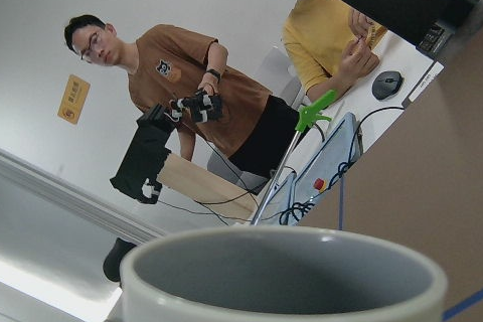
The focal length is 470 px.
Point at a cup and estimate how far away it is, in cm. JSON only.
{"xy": [244, 313], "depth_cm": 8.9}
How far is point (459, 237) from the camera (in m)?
0.50
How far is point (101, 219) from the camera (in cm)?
106.2
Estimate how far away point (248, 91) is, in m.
2.10
